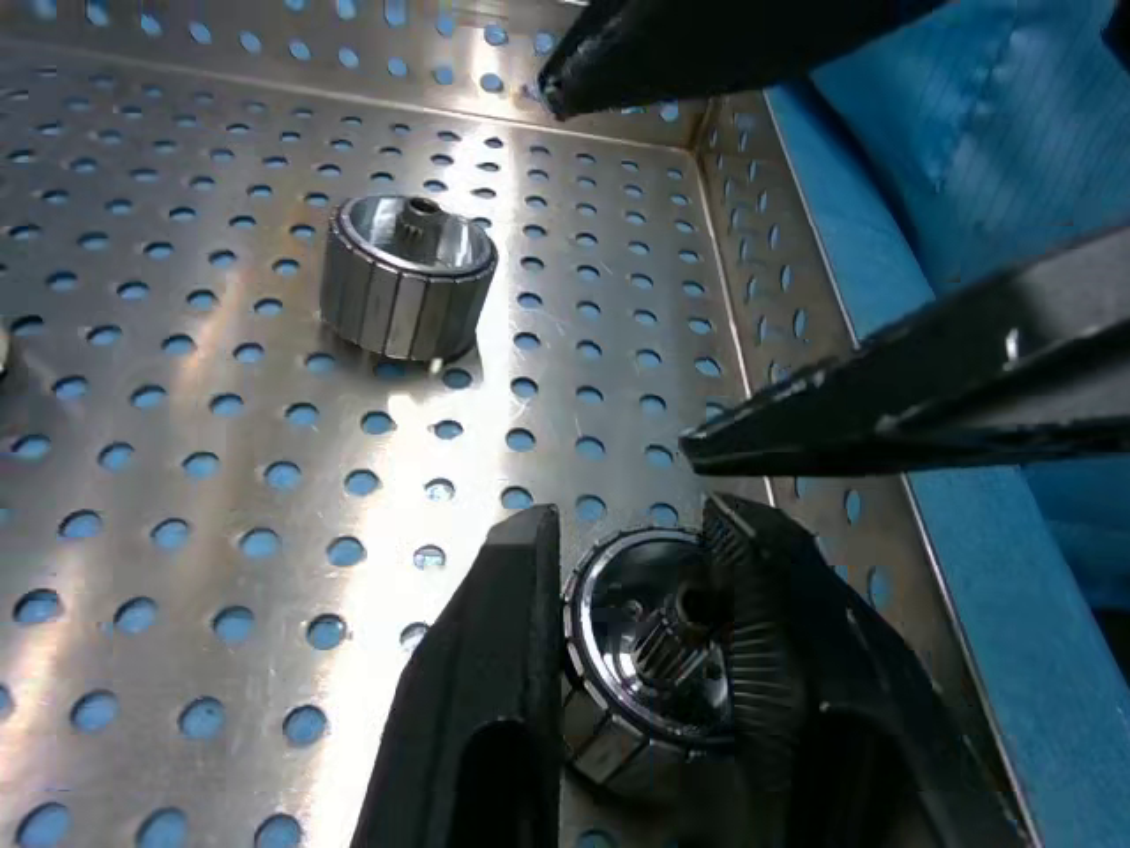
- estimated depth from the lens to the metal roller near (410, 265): 15.0 cm
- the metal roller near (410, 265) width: 3.7 cm
